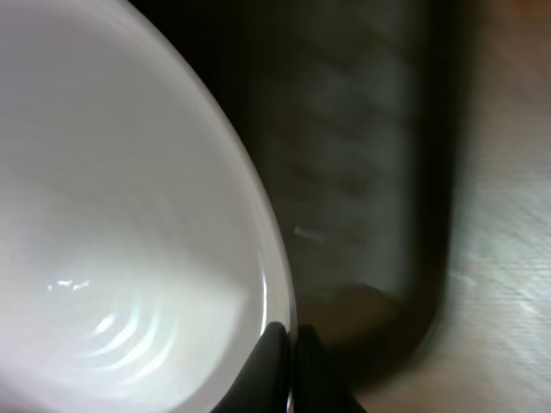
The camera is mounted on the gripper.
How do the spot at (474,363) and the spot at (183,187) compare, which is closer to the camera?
spot at (183,187)

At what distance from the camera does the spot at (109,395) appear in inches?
5.1

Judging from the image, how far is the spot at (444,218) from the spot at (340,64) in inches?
2.2

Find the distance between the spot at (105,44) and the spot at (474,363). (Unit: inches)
6.2

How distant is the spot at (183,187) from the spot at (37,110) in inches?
1.9

